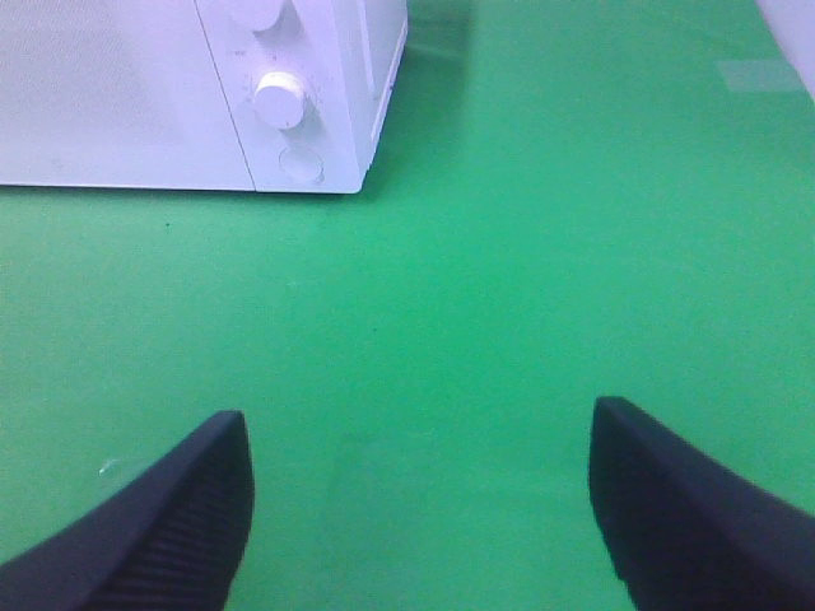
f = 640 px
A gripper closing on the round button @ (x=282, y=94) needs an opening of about 0.037 m.
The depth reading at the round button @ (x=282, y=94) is 0.447 m.
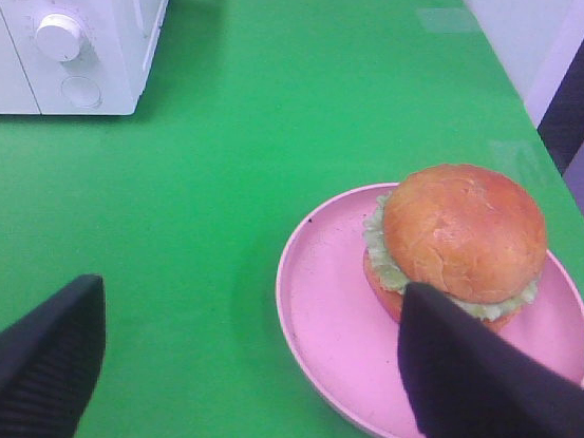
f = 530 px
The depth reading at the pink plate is 0.372 m.
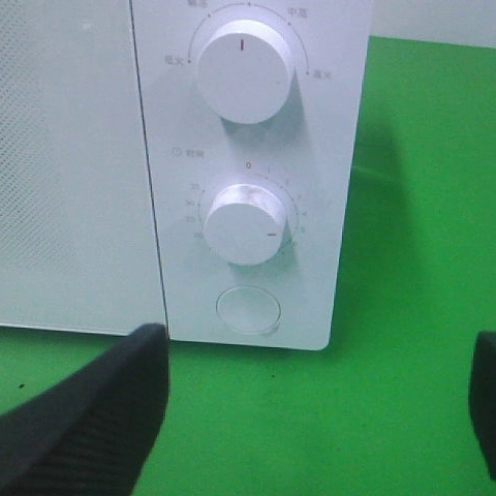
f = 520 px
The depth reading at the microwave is 0.230 m.
